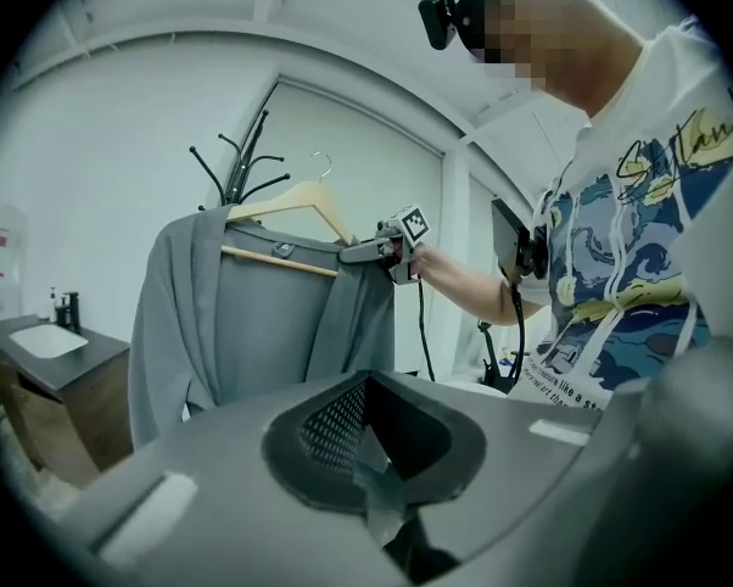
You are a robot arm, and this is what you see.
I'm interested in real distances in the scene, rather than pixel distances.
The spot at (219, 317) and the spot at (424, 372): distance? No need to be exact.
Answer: 1465 mm.
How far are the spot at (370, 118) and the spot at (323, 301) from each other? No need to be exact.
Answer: 1484 mm.
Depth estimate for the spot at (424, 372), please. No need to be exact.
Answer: 1390 mm.
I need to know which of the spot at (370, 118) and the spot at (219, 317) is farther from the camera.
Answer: The spot at (370, 118).
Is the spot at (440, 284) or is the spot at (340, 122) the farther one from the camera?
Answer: The spot at (340, 122).
